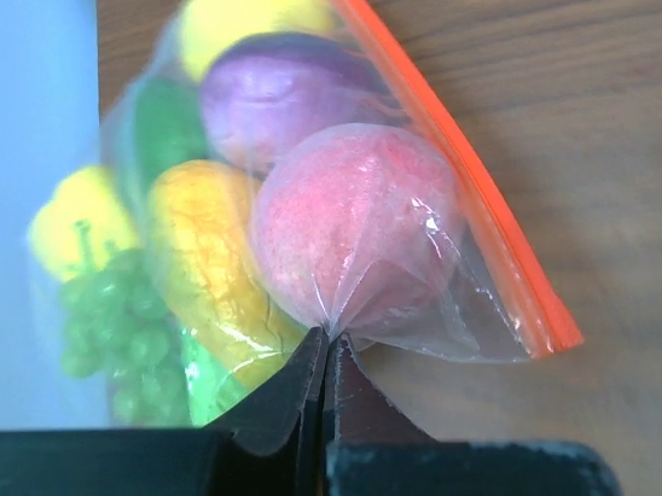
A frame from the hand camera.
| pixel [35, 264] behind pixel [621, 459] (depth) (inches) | 6.6 |
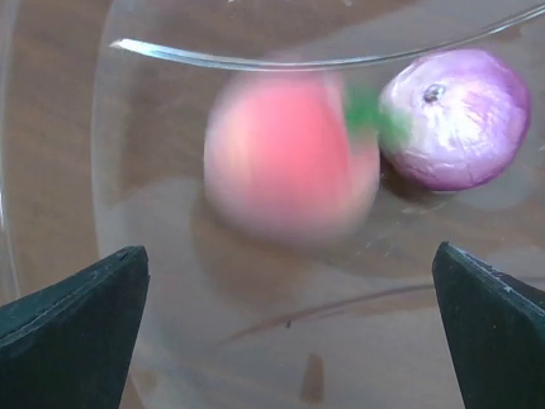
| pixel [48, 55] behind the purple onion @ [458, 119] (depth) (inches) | 3.2 |
